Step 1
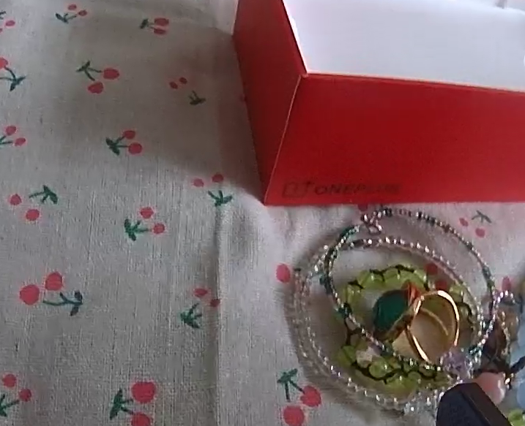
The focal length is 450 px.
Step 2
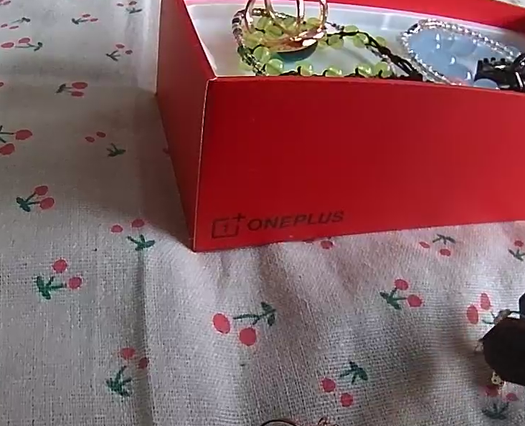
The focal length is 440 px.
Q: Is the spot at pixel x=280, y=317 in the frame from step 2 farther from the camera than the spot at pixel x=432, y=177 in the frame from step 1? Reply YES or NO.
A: NO
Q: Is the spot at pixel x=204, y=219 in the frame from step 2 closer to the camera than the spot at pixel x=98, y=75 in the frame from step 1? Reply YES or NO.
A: YES
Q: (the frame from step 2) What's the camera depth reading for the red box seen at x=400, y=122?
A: Approx. 14.1 cm
